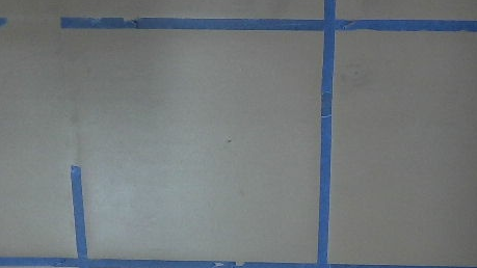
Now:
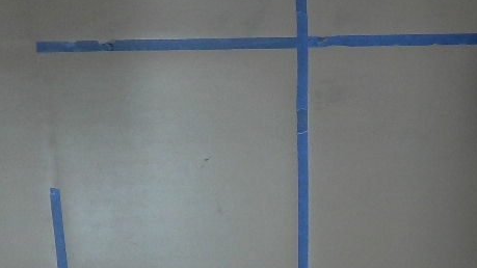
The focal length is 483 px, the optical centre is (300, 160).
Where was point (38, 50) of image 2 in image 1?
[63, 26]
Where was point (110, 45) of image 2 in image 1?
[136, 23]
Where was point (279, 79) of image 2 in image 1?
[304, 62]
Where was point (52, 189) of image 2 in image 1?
[73, 166]
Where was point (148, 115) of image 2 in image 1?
[171, 95]
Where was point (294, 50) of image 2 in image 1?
[321, 33]
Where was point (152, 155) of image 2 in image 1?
[174, 135]
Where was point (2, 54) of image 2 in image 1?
[27, 29]
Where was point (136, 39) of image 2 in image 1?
[162, 18]
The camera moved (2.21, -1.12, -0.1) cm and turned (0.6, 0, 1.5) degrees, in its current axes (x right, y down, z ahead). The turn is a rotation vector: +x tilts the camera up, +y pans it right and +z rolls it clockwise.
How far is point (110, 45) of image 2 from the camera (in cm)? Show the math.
Match in image 1: (136, 23)
Lens distortion: small
Without the rotation = (136, 23) rotated by (-0.6, 0, -1.5) degrees = (133, 33)
Disparity in x = 133 − 110 = 23 px
Pixels from centre = 133 − 300 = -167 px
Depth = (focal length × move right − pixels from centre × move ahead) / disparity = (483 × 2.21 − (-167) × (-0.1)) / 23 = (1067.43 − 16.7) / 23 = 1050.73 / 23 = 45.7 cm
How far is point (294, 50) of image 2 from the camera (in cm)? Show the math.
Match in image 1: (321, 33)
Lens distortion: small
Without the rotation = (321, 33) rotated by (-0.6, 0, -1.5) degrees = (318, 38)
Disparity in x = 318 − 294 = 24 px
Pixels from centre = 318 − 300 = 18 px
Depth = (focal length × move right − pixels from centre × move ahead) / disparity = (483 × 2.21 − 18 × (-0.1)) / 24 = (1067.43 − (-1.8)) / 24 = 1069.23 / 24 = 44.6 cm
